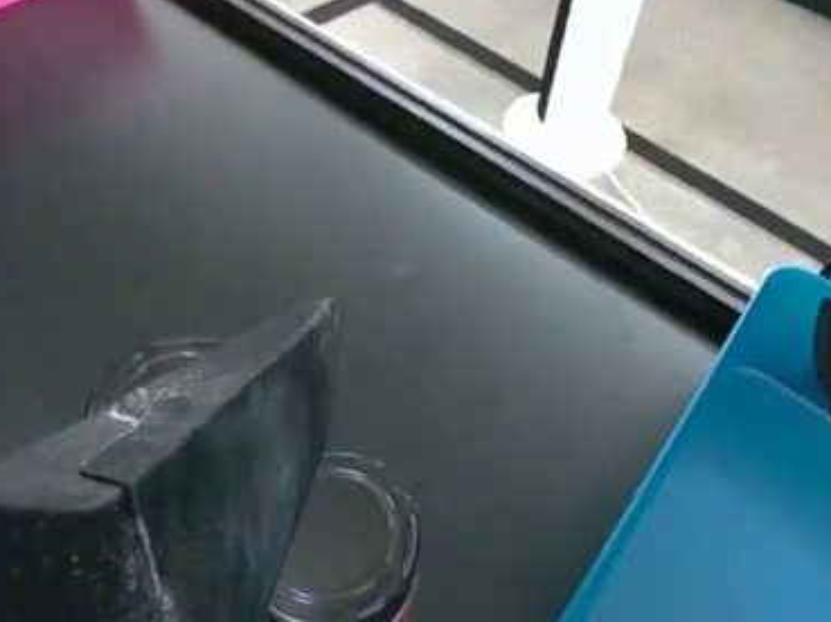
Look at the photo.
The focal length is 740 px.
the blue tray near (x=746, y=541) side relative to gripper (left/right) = right
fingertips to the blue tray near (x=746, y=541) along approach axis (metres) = 0.14
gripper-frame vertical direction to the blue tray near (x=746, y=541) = down
